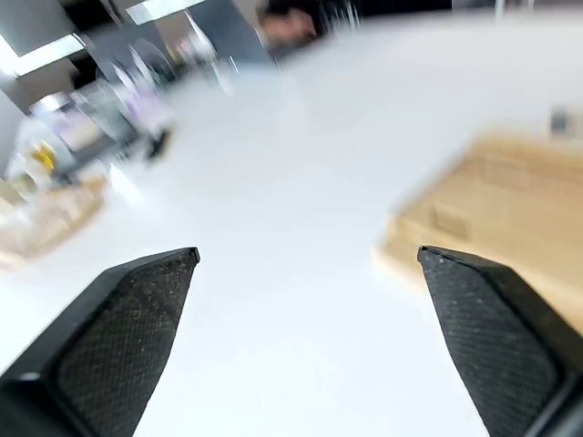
From where this photo was taken, how far away is point x=133, y=413? Answer in a sentence.
=> Relative to the camera, point x=133, y=413 sits at a depth of 0.063 metres.
Next, the distance between point x=133, y=413 and point x=494, y=343. Answer in a sentence.
=> The Euclidean distance from point x=133, y=413 to point x=494, y=343 measures 0.083 metres.
Is point x=494, y=343 set back farther from the camera than point x=108, y=190? (yes/no)
=> no
How far apart, point to point, are point x=5, y=263 and point x=504, y=271? Answer in a sentence.
=> The vector from point x=5, y=263 to point x=504, y=271 has a length of 0.646 metres.
What's the spatial distance between point x=108, y=190 and point x=42, y=245? Answer in a sentence.
=> The straight-line distance between point x=108, y=190 and point x=42, y=245 is 0.146 metres.
Tell me which of point x=148, y=332 and point x=42, y=245 sits nearer to the lens. Answer in a sentence.
=> Looking at point x=148, y=332 and point x=42, y=245, the camera sits closer to point x=148, y=332.
Could you estimate how far point x=5, y=263 is from the camera? Answer in a sentence.
=> Point x=5, y=263 sits 0.441 metres from the camera.
I'd like the distance from the camera to point x=504, y=271. Answer in a sentence.
=> Point x=504, y=271 has a depth from the camera of 0.066 metres.
